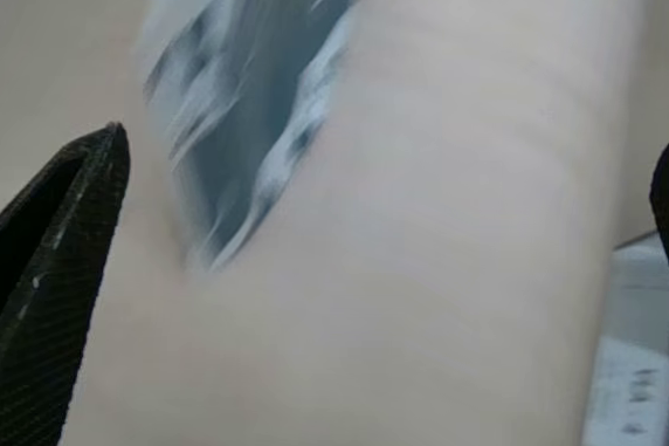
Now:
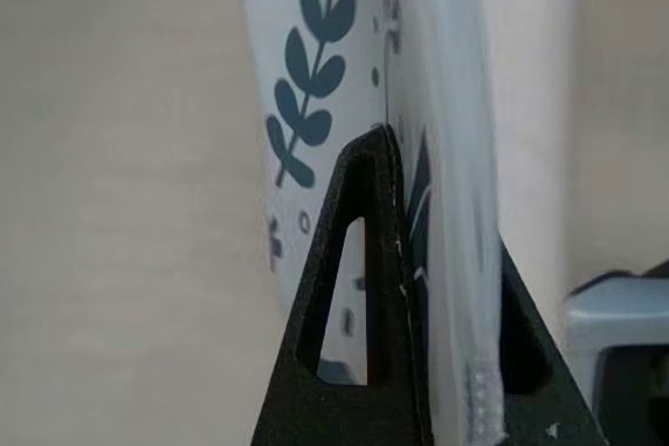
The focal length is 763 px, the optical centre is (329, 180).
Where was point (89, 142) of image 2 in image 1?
out of view
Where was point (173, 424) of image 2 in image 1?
hidden
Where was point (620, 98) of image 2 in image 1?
out of view
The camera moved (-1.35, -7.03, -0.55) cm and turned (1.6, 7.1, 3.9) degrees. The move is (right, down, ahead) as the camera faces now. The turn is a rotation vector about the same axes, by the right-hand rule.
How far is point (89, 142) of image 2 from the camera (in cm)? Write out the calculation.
Match in image 1: out of view, so can't triangulate
Estimated depth ≈ 27.4 cm
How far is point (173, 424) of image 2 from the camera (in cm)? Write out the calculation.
Match in image 1: hidden, so can't triangulate
Estimated depth ≈ 22.1 cm
